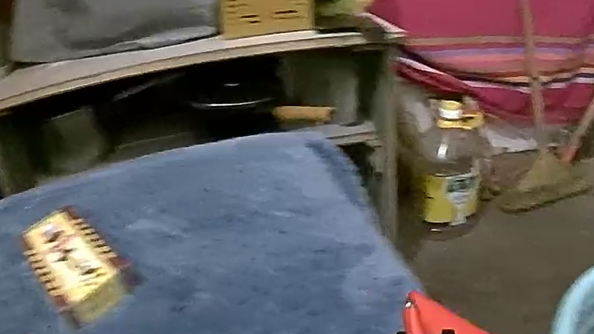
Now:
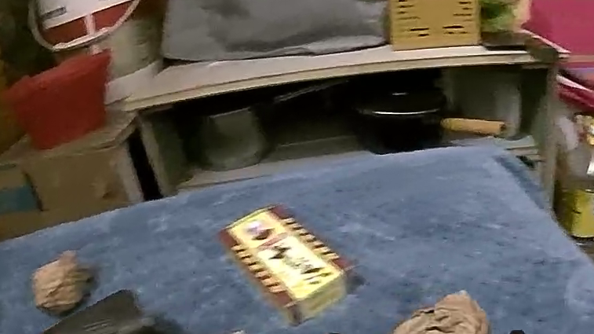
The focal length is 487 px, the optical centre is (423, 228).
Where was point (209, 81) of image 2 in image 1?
[47, 82]
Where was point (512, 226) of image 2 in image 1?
[301, 213]
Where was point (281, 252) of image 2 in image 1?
[66, 254]
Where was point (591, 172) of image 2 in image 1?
[441, 156]
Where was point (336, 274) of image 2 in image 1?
[110, 274]
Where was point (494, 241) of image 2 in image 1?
[279, 230]
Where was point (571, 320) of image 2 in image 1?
[347, 312]
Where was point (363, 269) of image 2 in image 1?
[143, 267]
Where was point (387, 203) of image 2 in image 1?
[179, 197]
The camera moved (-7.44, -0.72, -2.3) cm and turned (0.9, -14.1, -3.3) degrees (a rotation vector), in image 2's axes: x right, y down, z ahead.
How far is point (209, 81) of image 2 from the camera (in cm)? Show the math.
In image 1: (47, 82)
Lens distortion: too large to triangulate
Depth ~ 72.8 cm
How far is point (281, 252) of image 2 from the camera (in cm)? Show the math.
In image 1: (66, 254)
Lens distortion: too large to triangulate
Depth ~ 35.6 cm
